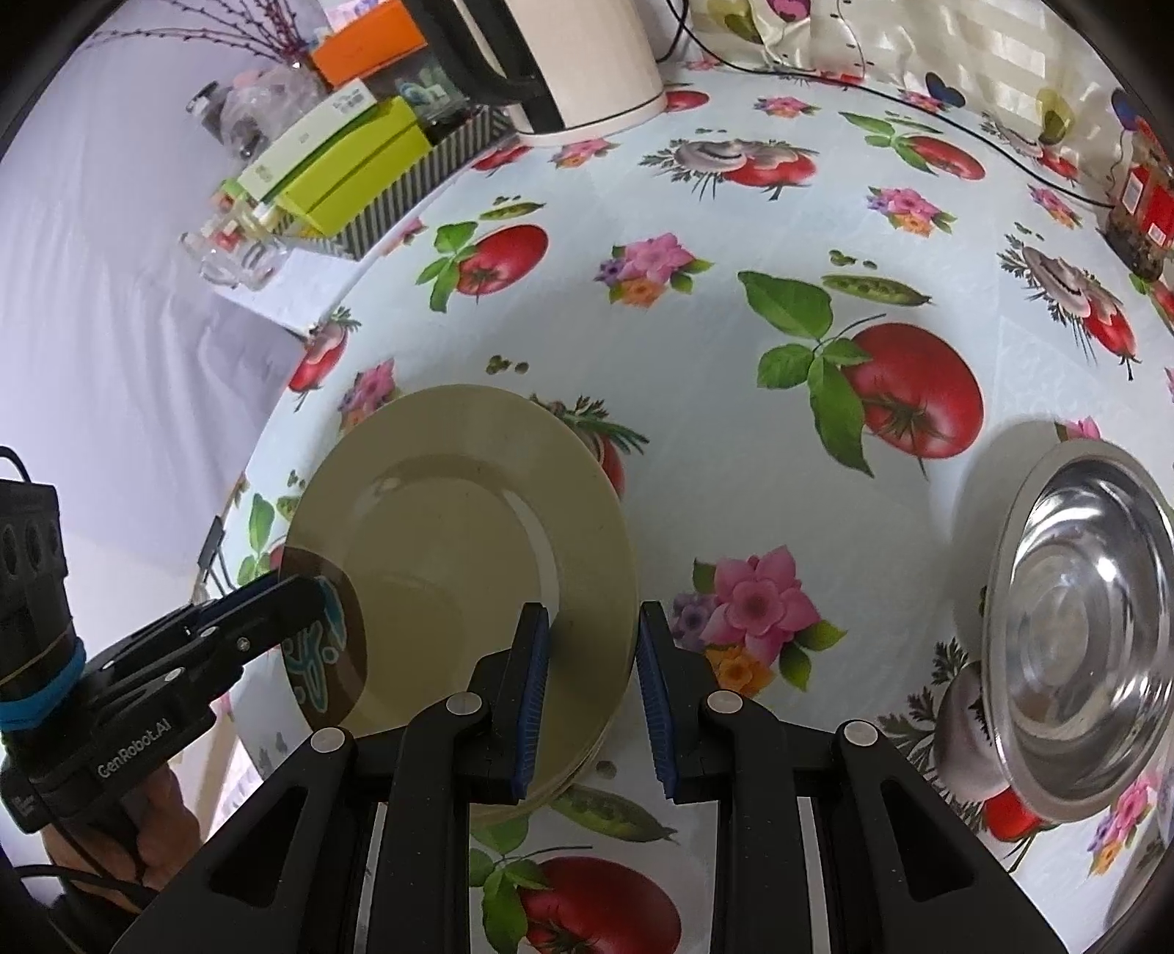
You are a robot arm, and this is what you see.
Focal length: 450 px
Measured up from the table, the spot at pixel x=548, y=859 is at 0.0 cm.
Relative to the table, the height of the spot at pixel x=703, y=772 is 8.2 cm.
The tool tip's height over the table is 3.3 cm.
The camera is 15.9 cm above the table.
